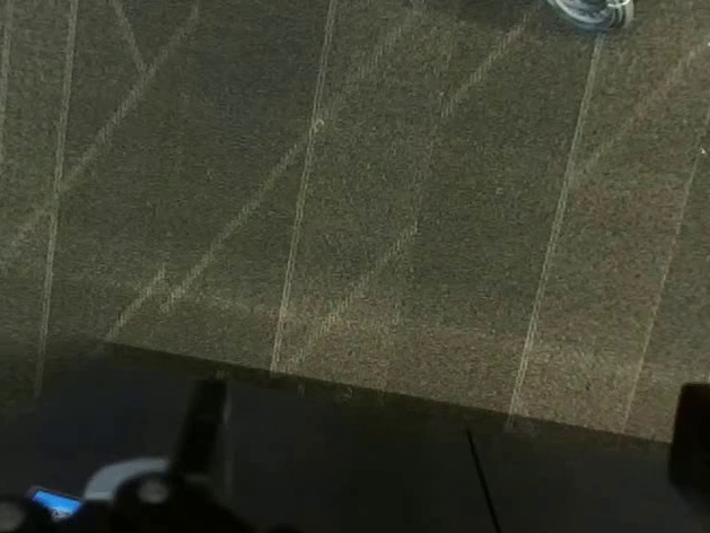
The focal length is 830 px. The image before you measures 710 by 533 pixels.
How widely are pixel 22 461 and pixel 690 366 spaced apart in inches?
29.59

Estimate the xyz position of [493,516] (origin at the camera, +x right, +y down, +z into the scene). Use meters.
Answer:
(0.120, 0.218, 0.723)

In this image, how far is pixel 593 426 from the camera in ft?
3.347

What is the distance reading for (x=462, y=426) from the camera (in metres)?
0.940

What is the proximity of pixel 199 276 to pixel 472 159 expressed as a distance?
0.354 meters

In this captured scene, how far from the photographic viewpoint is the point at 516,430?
96.2 centimetres

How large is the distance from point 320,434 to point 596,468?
11.62 inches

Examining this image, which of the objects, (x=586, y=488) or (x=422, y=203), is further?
(x=422, y=203)

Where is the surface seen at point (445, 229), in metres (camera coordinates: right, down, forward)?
(0.104, -0.042, 0.981)

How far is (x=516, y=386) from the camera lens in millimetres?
1015

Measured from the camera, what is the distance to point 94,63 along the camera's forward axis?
3.154 ft

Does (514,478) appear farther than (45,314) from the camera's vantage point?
No

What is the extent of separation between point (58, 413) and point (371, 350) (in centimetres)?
39.1

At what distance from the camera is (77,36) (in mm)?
955

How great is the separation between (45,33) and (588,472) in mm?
778

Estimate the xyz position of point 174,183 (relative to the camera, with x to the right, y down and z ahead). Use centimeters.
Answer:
(-21.8, -10.0, 98.7)

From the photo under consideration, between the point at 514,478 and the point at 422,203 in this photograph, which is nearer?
the point at 514,478

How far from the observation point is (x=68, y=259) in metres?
1.015

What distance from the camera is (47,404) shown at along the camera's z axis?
0.794 meters

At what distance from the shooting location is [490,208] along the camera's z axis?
0.973 metres

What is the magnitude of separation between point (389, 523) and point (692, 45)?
1.988 feet
